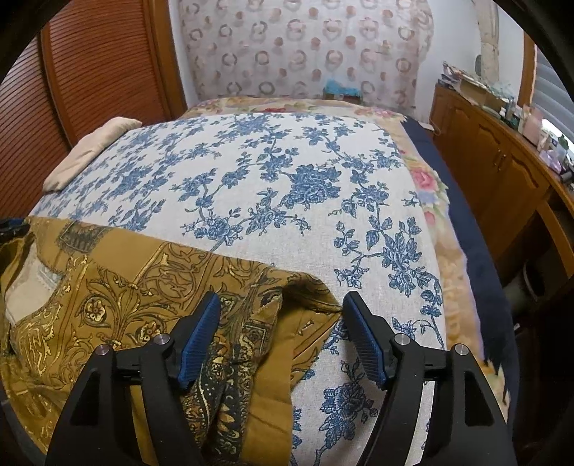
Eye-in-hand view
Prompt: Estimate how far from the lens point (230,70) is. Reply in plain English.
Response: The camera is separated from point (230,70) by 162.3 centimeters.

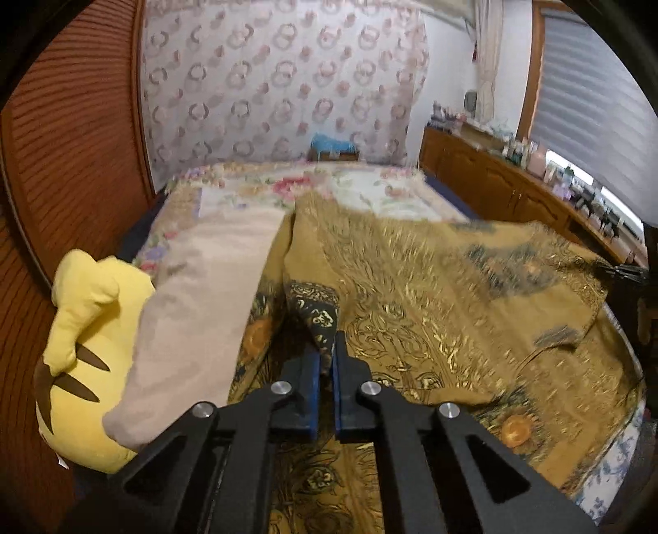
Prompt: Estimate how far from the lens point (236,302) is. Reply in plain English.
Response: The camera is separated from point (236,302) by 18.7 centimeters.

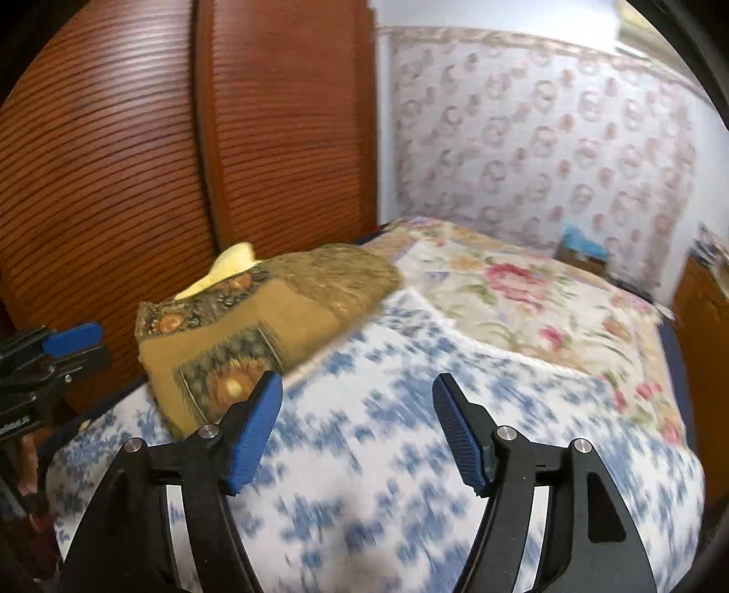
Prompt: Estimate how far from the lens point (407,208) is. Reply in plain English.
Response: The camera is separated from point (407,208) by 210.9 centimeters.

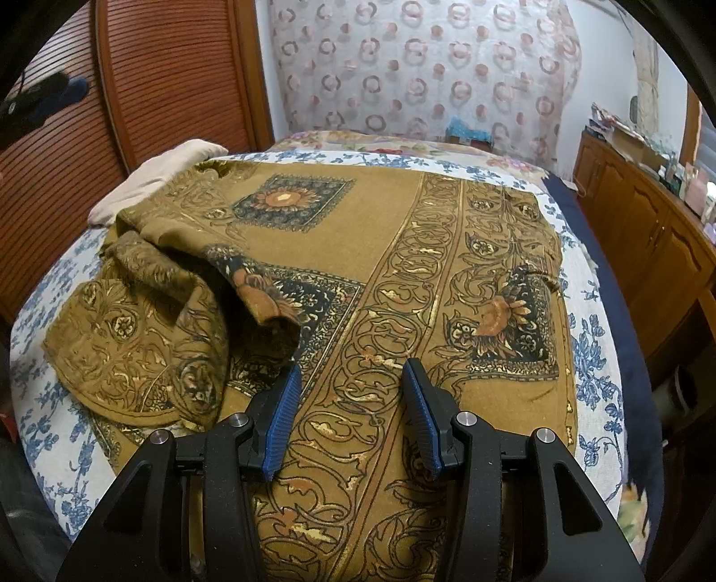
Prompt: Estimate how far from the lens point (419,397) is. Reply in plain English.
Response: The camera is separated from point (419,397) by 8.7 centimeters.

